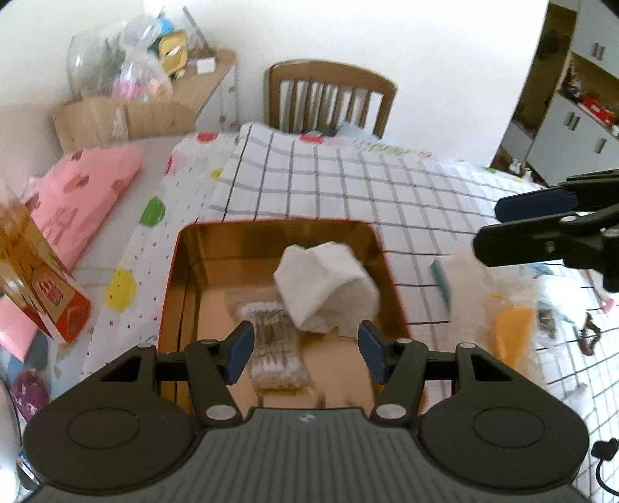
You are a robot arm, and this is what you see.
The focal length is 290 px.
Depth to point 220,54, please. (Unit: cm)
80.1 centimeters
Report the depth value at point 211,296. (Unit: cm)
27.2 centimeters
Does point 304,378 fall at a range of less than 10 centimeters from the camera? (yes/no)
No
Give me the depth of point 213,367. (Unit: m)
0.080 meters
